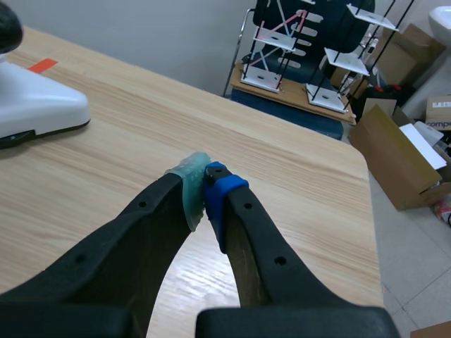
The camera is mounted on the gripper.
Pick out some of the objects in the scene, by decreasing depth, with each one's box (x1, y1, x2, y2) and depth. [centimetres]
open cardboard box: [369, 24, 445, 85]; 155.6 cm
open cardboard box: [350, 106, 451, 210]; 136.6 cm
white paper sheet: [400, 124, 447, 170]; 134.7 cm
dark blue chair: [253, 0, 375, 85]; 111.9 cm
wooden board: [230, 63, 356, 125]; 109.1 cm
white tiered rack: [307, 4, 398, 113]; 106.2 cm
white tiered rack: [241, 0, 308, 92]; 104.5 cm
dark blue chair: [230, 89, 343, 140]; 103.9 cm
orange tape strip: [28, 58, 58, 73]; 43.1 cm
white plastic device: [0, 55, 90, 139]; 30.3 cm
wooden board: [0, 29, 383, 338]; 29.4 cm

